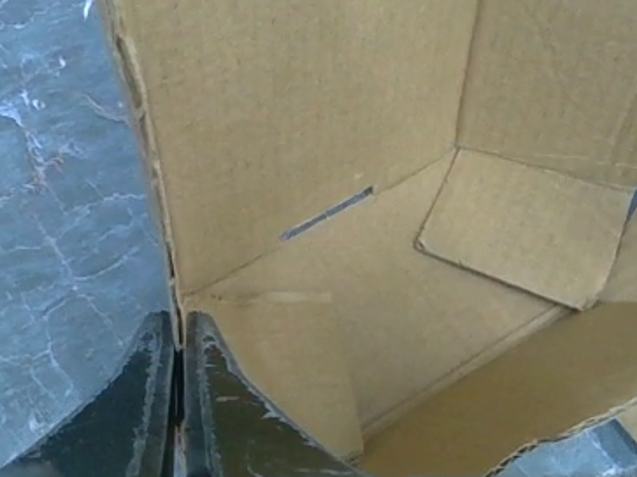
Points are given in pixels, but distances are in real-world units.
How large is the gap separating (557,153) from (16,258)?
0.147m

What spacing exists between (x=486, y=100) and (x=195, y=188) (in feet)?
0.282

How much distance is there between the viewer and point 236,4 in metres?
0.150

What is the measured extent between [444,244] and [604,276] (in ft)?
0.138

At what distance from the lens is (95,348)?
0.183 metres

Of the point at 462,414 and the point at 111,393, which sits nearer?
the point at 111,393

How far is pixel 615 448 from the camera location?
0.647ft

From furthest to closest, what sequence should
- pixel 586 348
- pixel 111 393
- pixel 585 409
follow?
pixel 586 348 → pixel 585 409 → pixel 111 393

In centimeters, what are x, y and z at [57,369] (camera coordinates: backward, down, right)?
(-17.9, 3.2, -6.4)

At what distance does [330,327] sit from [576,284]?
0.067m

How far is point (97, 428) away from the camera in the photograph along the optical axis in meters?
0.087

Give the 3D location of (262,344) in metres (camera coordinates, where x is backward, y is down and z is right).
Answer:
(-0.191, 0.027, -0.015)

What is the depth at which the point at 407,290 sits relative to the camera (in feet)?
0.684

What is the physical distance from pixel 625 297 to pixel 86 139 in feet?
0.492

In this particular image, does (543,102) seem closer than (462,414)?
No

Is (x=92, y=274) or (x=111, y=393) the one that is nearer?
(x=111, y=393)

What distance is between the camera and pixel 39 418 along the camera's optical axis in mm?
174

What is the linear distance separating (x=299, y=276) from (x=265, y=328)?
0.055 feet

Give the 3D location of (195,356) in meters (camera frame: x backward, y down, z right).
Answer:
(-0.115, 0.018, -0.019)

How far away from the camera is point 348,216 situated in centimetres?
20.7

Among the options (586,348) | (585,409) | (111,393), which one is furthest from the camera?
(586,348)

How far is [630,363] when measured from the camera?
19.4 centimetres

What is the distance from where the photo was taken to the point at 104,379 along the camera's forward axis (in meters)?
0.180
